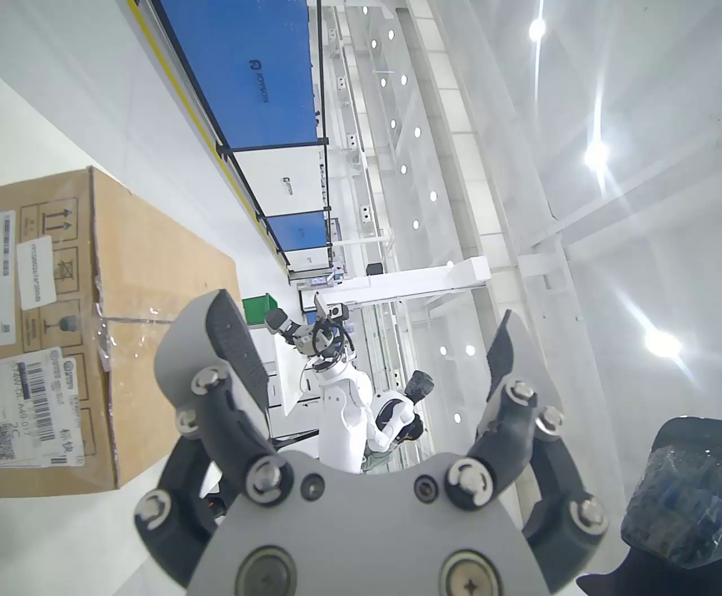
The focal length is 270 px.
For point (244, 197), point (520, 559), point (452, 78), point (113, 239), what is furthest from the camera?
point (452, 78)

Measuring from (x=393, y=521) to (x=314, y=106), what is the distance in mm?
3056

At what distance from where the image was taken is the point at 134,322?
21.3cm

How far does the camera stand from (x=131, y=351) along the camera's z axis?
0.205 metres

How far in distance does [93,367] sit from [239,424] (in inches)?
7.05

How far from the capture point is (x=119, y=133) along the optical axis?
1291mm

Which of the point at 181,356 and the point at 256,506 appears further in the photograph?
the point at 181,356

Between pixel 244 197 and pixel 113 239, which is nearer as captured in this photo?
pixel 113 239

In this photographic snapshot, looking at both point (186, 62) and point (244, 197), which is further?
point (244, 197)

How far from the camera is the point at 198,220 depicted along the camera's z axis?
2.128 metres

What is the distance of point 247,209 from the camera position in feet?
11.389

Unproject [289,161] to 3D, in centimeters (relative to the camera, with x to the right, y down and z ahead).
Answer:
(-89.8, -155.4, 301.4)

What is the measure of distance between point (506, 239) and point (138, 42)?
510.6 centimetres

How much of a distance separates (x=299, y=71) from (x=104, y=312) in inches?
106.49

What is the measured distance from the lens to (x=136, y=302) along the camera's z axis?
0.220 meters

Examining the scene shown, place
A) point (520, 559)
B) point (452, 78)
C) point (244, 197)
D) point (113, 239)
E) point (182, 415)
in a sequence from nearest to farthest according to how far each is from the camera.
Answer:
point (520, 559) → point (182, 415) → point (113, 239) → point (244, 197) → point (452, 78)

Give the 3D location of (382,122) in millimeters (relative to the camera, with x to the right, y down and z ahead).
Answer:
(312, -3859, 5839)

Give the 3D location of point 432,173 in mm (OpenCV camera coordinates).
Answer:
(1215, -2366, 5087)

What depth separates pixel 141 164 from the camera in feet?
4.783

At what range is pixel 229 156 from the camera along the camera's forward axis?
2.800 m

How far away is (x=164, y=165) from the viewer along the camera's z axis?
1.700 metres

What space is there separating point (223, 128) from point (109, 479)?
10.295 feet

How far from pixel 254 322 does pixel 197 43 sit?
6.788ft
